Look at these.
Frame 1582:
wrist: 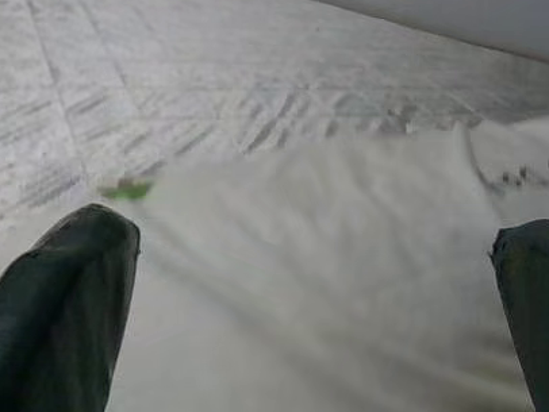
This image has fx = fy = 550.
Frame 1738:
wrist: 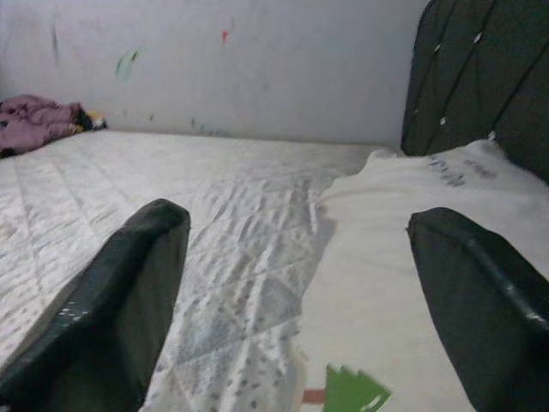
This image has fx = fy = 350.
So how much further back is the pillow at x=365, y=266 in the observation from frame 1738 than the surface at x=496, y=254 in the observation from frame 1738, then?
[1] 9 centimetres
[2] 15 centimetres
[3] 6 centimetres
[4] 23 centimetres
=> 4
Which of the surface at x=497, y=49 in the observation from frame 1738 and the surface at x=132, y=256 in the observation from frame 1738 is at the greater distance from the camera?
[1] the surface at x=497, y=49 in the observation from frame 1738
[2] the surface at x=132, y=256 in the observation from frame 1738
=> 1
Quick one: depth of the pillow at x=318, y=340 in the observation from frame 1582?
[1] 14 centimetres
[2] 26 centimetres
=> 2
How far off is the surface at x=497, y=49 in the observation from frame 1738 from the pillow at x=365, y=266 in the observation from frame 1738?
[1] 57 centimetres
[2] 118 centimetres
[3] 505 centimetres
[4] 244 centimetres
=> 1
